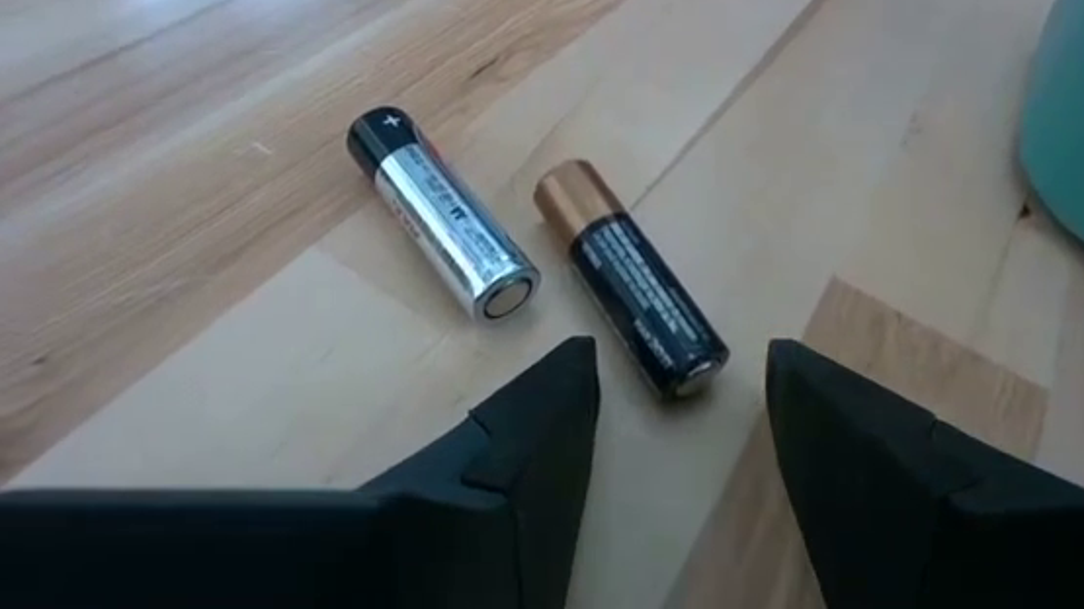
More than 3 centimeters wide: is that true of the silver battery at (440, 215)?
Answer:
No.
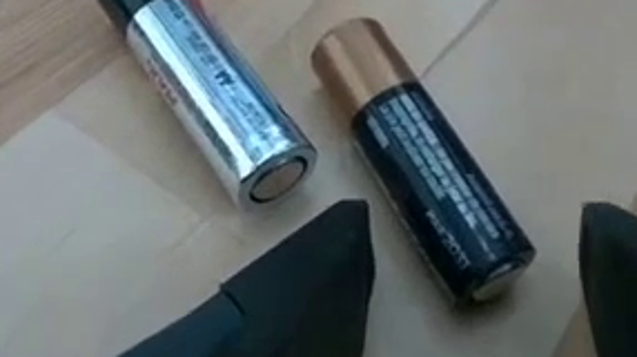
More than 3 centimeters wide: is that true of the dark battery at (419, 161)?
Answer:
No.
